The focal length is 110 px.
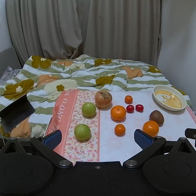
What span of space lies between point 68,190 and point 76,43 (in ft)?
4.887

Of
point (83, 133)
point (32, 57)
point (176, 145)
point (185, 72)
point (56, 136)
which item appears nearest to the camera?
point (176, 145)

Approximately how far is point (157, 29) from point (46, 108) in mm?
1642

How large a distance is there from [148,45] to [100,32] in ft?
2.382

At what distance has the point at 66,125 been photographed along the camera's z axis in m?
0.395

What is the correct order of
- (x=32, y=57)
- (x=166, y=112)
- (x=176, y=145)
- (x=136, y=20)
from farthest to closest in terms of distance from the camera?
(x=136, y=20), (x=32, y=57), (x=166, y=112), (x=176, y=145)

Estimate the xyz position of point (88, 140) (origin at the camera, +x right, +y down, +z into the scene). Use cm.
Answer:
(-3.1, 13.7, 34.8)

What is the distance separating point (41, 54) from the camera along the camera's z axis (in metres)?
1.406

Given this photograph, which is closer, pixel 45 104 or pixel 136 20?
pixel 45 104

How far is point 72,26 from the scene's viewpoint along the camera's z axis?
3.870 ft

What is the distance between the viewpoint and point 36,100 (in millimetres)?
807

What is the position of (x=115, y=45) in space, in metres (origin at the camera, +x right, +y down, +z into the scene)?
(0.239, -0.745, 1.471)

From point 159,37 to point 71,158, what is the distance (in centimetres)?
167.2

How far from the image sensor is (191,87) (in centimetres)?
83.0

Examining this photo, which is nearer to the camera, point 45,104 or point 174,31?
point 45,104

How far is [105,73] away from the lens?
1098 mm

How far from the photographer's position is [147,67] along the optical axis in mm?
1240

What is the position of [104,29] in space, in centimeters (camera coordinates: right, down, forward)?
(8.7, -92.6, 132.2)

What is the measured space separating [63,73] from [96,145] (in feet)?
2.999

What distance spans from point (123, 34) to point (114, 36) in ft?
0.438

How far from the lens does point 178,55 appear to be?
3.166 ft

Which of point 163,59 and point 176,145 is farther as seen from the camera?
point 163,59

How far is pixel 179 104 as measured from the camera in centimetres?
47.4
